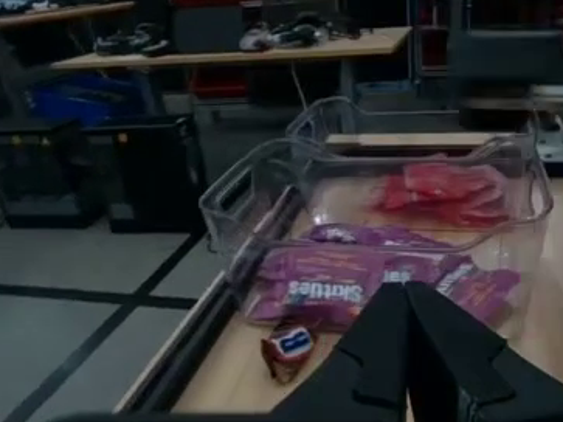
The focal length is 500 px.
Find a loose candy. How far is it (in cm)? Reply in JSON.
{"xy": [289, 349], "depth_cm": 35.3}
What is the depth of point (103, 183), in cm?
240.5
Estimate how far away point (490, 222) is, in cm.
52.3
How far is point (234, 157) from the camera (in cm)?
302.8
